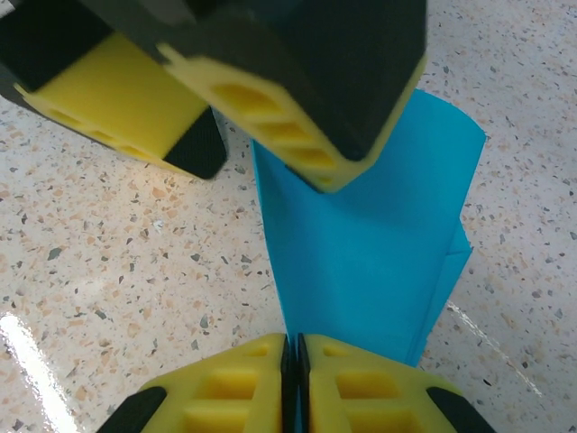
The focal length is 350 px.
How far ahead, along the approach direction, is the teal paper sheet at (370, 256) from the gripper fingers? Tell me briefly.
4.3 cm from the fingertips.
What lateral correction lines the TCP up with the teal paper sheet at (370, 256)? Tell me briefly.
About 2.8 cm right.
